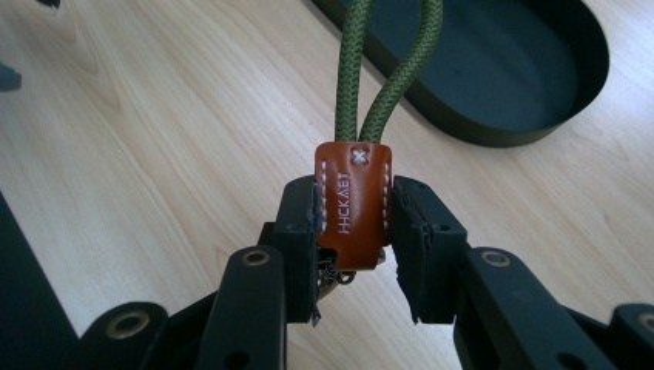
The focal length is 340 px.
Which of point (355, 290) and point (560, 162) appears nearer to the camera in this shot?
point (355, 290)

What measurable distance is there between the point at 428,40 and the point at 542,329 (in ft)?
0.297

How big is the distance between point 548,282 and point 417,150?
0.127m

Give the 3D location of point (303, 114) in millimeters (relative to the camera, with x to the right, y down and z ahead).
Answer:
(-18, -55, 262)

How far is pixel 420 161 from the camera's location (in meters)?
0.252

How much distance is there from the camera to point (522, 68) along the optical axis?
275mm

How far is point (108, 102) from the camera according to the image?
0.866 ft

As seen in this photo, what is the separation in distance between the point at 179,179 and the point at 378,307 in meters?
0.167

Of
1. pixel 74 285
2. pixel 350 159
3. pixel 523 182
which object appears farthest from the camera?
pixel 523 182

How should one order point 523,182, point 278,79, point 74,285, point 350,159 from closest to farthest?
point 350,159
point 74,285
point 523,182
point 278,79

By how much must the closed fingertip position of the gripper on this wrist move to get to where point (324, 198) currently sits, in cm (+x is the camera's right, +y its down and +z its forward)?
(-0.9, -0.3, -1.3)

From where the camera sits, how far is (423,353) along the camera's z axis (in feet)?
0.697

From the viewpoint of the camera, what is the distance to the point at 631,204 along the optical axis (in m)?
0.243

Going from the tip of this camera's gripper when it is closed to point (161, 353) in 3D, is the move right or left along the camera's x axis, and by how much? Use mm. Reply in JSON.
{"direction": "left", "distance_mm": 36}

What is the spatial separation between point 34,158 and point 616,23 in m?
0.490

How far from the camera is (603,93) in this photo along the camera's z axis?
27.1 cm

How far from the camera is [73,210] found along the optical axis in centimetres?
23.8

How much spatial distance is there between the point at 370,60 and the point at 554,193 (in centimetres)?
17.4

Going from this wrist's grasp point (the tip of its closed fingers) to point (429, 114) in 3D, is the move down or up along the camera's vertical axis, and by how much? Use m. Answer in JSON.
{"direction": "up", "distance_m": 0.060}

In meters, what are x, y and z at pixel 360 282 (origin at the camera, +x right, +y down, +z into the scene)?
(0.023, 0.066, 0.225)

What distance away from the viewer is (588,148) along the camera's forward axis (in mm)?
256

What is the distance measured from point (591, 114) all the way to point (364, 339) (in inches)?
9.76

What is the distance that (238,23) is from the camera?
28.8 cm

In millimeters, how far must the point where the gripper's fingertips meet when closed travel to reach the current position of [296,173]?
140

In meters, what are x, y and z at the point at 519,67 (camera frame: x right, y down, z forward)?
(0.159, -0.097, 0.275)

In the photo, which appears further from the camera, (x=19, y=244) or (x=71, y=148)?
(x=71, y=148)

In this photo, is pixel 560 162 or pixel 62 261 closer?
pixel 62 261
